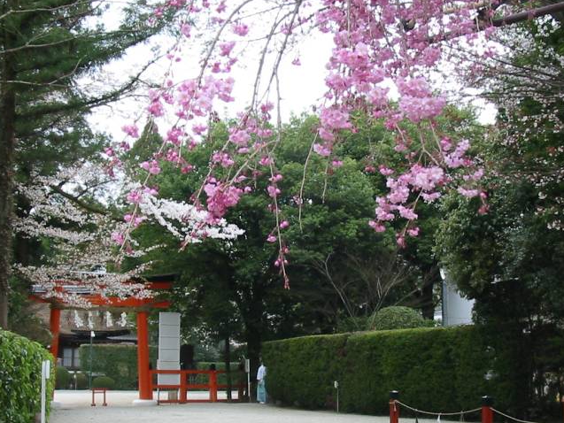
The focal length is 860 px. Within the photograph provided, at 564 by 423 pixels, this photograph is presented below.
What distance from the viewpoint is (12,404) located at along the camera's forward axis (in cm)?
805

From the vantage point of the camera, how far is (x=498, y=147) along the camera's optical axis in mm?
14748

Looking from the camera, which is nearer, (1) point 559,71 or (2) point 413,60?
(2) point 413,60

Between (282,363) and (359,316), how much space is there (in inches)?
112

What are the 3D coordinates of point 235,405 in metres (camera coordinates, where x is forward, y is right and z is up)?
(25.93, -1.40, -5.90)

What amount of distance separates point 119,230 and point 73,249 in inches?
642

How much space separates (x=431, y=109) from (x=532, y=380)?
13.9m

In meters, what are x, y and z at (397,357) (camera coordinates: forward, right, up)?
(20.16, 2.72, -3.44)

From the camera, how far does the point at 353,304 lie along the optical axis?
26613 mm

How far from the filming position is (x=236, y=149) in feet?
19.3

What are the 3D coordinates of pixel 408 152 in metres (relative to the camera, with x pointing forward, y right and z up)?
(5.94, 0.88, 0.41)

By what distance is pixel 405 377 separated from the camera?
65.2 ft

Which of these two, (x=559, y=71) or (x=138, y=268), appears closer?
(x=559, y=71)

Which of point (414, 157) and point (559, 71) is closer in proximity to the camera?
point (414, 157)

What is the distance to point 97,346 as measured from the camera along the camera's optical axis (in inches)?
1674

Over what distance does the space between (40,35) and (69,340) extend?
32.6 metres

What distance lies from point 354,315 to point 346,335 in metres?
3.89

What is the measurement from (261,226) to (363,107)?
20.9 meters

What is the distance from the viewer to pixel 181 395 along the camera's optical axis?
90.5 ft

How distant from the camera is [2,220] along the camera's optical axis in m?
16.0

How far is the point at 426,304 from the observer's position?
28.7 metres

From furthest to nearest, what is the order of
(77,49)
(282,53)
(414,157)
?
(77,49) → (414,157) → (282,53)

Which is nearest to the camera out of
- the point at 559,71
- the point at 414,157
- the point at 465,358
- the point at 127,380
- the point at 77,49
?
the point at 414,157
